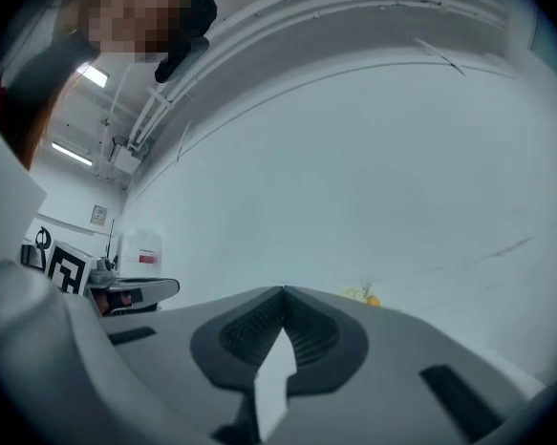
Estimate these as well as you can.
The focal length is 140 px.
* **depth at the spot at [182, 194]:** 92 cm
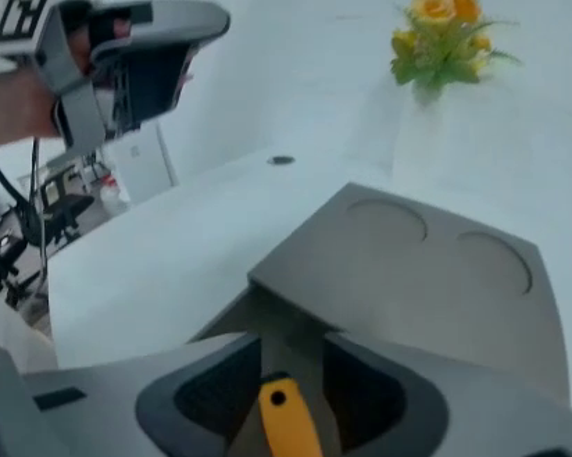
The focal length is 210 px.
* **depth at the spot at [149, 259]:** 25 cm
